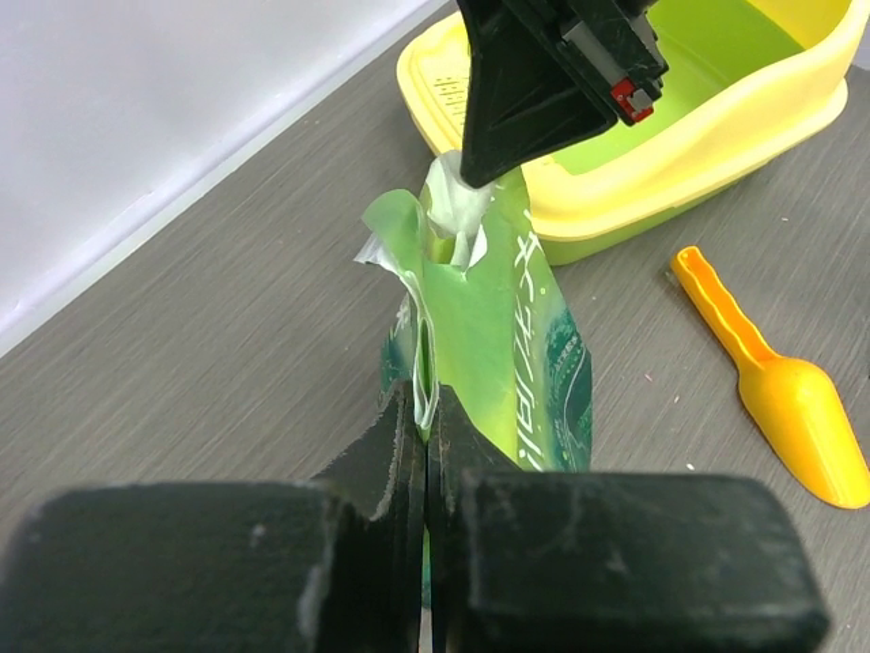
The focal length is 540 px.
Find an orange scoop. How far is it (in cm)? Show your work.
Location: (790, 395)
Edge pixels: (743, 399), (801, 359)
Size in the image = √((801 - 743)² + (399 - 359)²) = 70 px
Actual size ≈ 5.0 cm
Distance = focal length × actual size / size in the image = 540 × 5.0 / 70 = 38.6 cm
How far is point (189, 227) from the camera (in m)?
0.526
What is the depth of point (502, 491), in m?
0.034
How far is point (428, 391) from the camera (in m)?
0.131
